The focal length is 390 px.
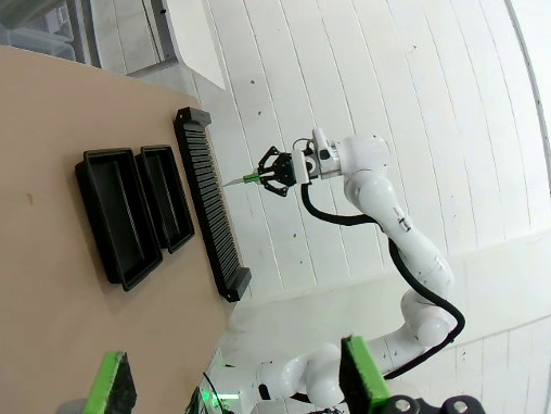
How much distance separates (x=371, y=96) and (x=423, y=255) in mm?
1314

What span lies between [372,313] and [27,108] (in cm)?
197.2

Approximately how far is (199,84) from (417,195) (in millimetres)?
1336

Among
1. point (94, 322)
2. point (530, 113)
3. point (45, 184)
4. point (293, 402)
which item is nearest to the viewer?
point (45, 184)

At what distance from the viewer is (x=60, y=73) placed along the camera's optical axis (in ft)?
1.501

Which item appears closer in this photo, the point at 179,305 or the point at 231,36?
the point at 179,305

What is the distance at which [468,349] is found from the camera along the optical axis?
6.968 ft

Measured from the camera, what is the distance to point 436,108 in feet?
6.469

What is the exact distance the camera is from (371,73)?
1.981 meters

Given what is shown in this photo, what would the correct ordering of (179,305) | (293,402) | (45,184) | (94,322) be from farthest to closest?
1. (293,402)
2. (179,305)
3. (94,322)
4. (45,184)

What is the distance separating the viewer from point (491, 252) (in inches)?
78.52

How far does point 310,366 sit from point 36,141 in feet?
2.965

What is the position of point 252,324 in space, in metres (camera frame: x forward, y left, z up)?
(2.125, 0.126, -0.653)

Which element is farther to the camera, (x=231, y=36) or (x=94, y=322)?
(x=231, y=36)

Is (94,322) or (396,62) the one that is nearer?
(94,322)

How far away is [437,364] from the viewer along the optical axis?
216.1cm

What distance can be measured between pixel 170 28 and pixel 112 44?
1265mm

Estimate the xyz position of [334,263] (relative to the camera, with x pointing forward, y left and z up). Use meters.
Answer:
(2.094, -0.322, -0.302)

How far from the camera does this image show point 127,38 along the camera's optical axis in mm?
2055

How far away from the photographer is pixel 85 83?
52.0 cm

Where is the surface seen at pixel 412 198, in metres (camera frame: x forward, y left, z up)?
(2.056, -0.749, 0.053)

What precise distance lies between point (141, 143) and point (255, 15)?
162.0cm

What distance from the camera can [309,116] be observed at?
2047mm
